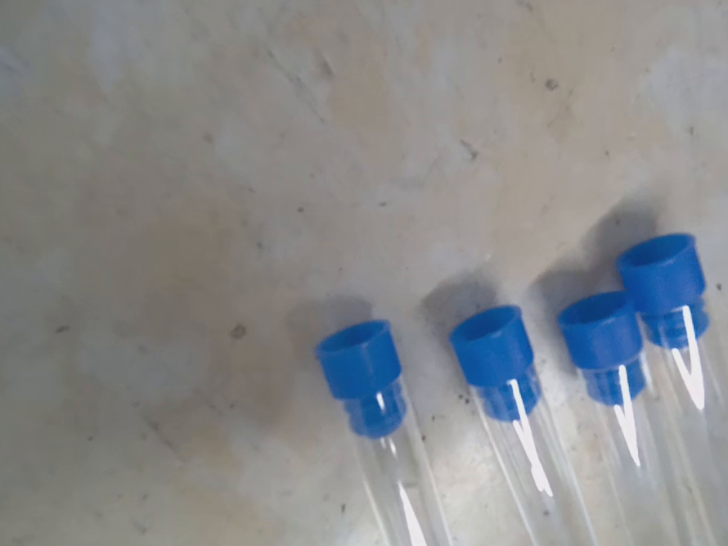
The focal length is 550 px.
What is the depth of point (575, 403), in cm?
12.5
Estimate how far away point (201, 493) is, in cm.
11.9
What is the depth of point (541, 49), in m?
0.106
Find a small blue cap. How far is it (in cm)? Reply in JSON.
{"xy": [663, 278], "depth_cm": 10.8}
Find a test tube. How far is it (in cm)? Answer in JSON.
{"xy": [358, 354], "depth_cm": 10.7}
